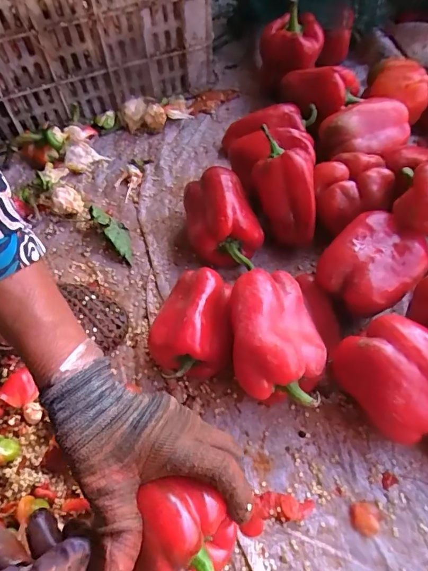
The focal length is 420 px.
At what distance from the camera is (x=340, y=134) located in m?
0.54

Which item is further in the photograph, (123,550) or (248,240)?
(248,240)

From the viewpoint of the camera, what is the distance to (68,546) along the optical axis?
0.26 metres

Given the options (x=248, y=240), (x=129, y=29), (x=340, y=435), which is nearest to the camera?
(x=340, y=435)

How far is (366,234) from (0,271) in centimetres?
34.3

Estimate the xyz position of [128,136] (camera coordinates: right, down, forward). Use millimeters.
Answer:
(-134, -235, 656)

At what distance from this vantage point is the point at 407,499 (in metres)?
0.38

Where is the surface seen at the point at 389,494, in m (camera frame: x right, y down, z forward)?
(0.162, 0.193, 0.383)

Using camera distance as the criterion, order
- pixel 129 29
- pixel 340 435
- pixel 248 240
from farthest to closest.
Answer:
pixel 129 29 → pixel 248 240 → pixel 340 435

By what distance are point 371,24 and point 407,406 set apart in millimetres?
659

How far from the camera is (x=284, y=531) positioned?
0.37 meters

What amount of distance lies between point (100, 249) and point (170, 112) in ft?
0.85

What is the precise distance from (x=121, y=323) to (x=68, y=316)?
0.16 m

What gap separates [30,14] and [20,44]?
41mm

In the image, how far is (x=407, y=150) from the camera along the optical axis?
1.651 ft

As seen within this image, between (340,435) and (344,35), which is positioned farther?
(344,35)

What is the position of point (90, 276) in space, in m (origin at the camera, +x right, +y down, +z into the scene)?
(-0.156, -0.011, 0.526)

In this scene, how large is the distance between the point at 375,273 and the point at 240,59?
20.23 inches

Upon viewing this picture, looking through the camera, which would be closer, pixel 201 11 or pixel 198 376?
pixel 198 376

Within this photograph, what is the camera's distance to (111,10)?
0.56 m

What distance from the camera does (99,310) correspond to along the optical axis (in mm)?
472

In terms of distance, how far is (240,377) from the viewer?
38.2 cm

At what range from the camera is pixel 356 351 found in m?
0.37
